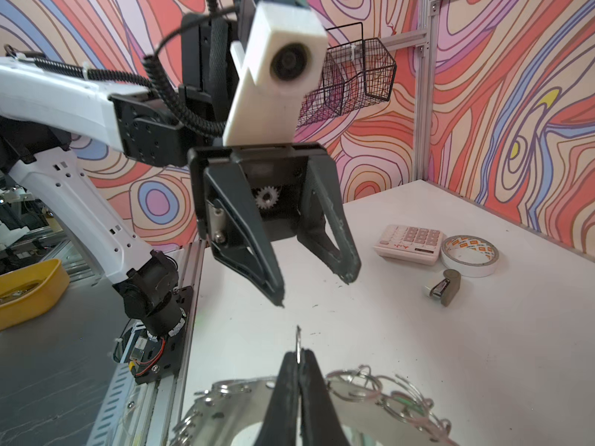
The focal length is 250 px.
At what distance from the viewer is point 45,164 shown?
1.055ft

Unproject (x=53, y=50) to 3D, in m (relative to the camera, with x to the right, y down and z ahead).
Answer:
(-0.504, -0.334, 0.508)

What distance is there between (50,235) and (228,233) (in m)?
1.181

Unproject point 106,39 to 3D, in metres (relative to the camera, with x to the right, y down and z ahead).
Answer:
(-0.404, -0.364, 0.521)

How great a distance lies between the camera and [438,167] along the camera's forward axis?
773 millimetres

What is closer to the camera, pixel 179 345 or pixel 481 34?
pixel 179 345

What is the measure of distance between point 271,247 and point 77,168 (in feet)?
1.282

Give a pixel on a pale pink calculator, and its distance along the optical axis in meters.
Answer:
(410,238), 0.539 meters

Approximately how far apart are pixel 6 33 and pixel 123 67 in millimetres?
198

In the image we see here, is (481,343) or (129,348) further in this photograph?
(129,348)

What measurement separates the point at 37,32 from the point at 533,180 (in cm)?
105.4

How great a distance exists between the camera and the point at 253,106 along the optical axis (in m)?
0.154

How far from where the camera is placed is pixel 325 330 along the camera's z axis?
0.420 m

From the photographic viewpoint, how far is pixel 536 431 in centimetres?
27.1

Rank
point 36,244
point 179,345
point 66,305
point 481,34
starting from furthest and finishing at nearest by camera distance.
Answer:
point 36,244 → point 66,305 → point 481,34 → point 179,345

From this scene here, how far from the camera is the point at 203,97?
8.39 inches

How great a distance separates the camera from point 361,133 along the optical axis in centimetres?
75.0

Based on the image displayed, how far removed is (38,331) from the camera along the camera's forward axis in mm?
547
